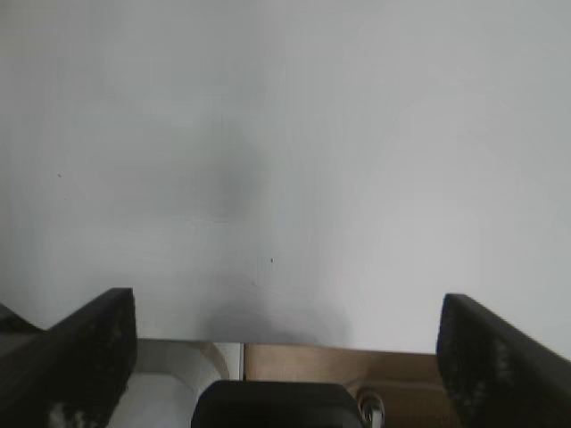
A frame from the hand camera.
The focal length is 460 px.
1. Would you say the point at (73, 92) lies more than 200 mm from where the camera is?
Yes.
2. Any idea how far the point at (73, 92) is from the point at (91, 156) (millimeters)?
Close to 38 mm.
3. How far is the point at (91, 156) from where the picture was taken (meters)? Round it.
Looks like 0.26 m.
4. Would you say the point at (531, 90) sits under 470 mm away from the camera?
Yes.
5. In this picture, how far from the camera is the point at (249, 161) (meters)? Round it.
It's 0.27 m away.
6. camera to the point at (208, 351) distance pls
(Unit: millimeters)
It's 275 mm away.
